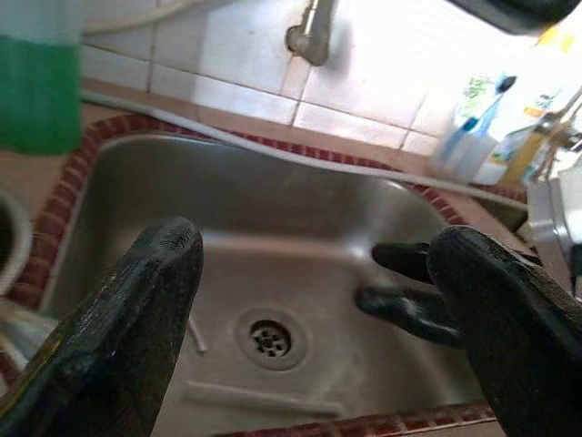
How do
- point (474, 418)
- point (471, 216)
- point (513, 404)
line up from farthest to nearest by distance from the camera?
point (471, 216)
point (474, 418)
point (513, 404)

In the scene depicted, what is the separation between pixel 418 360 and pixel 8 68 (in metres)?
0.47

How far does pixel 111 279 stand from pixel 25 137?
0.847ft

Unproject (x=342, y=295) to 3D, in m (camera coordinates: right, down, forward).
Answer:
(0.068, 0.105, 0.503)

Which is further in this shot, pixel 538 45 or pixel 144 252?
pixel 538 45

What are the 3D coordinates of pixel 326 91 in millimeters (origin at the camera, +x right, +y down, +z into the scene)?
(46, -174, 499)

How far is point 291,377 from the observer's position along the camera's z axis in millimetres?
382

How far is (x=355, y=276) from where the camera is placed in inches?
20.90

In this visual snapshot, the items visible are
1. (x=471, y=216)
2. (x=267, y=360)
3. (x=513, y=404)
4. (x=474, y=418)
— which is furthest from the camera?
(x=471, y=216)

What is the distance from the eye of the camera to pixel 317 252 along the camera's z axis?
53.6 cm

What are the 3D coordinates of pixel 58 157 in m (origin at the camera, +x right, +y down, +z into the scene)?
(-0.179, -0.047, 0.278)

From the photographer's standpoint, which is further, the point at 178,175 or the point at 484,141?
the point at 484,141

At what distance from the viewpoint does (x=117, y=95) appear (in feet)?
1.31

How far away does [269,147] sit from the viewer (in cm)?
43.5

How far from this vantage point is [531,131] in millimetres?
544

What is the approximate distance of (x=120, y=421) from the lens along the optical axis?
0.06 meters

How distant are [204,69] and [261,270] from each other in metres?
0.26

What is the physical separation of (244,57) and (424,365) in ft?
1.40

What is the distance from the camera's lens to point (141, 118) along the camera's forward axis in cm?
37.9

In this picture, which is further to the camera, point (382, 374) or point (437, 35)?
point (437, 35)

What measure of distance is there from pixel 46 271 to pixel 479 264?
0.702ft

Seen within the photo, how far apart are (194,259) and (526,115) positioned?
1.898ft

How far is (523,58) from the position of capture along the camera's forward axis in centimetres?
50.6
